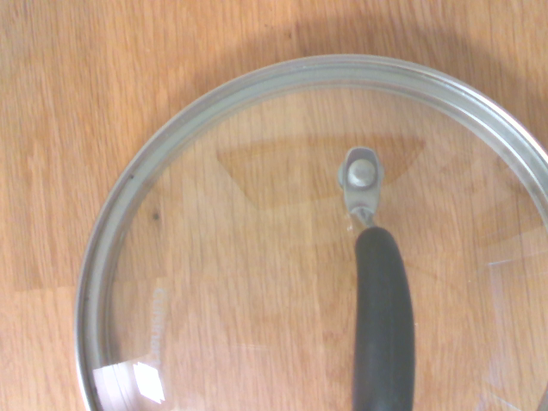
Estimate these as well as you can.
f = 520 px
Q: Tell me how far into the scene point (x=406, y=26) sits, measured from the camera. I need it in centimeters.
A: Point (x=406, y=26) sits about 18.9 cm away.
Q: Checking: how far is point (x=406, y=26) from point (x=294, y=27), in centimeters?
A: ~4.0 cm
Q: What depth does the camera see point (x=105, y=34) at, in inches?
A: I'd estimate 7.4 in.
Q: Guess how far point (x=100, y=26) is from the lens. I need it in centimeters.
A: I'd say 18.8 cm.
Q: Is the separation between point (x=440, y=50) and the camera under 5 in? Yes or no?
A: no
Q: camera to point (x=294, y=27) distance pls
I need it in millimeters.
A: It's roughly 189 mm from the lens.
